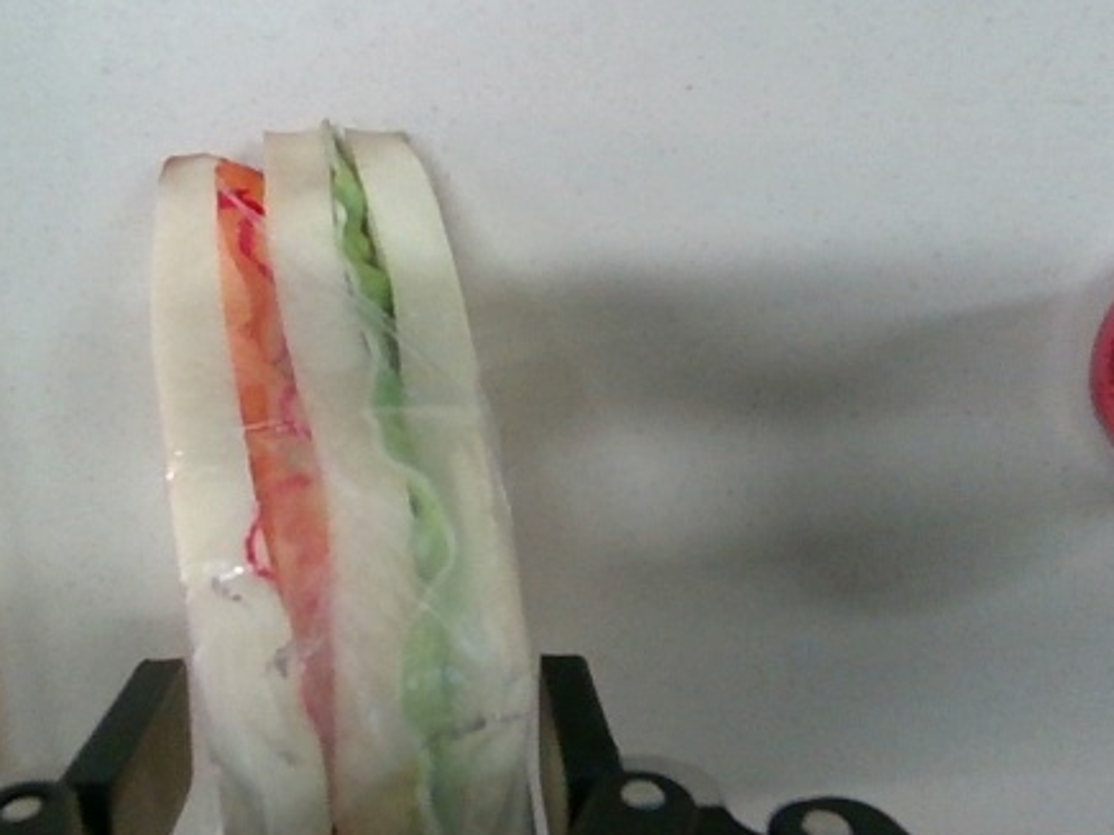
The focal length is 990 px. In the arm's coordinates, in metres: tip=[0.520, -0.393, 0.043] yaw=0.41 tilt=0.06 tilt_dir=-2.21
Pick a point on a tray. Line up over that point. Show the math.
Tray: pixel (795, 39)
Where the gripper would land: (353, 653)
Offset right in the picture ~ 0.077 m
Offset up in the picture ~ 0.100 m
Picture right, in the arm's axes = (cos(yaw), sin(yaw)) = (cos(0.41), sin(0.41)) = (0.917, 0.399)
Picture up, in the arm's axes = (-sin(yaw), cos(yaw)) = (-0.399, 0.917)
Move = offset right * picture right + offset up * picture up = 0.077 * (0.917, 0.399) + 0.100 * (-0.399, 0.917) = (0.031, 0.122) m
Target = tip + move = (0.520, -0.393) + (0.031, 0.122) = (0.551, -0.271) m
Distance to move = sqrt(0.031**2 + 0.122**2) = 0.126 m
Lined up before moving (within 0.02 m)? 0.126 >= 0.02, so no
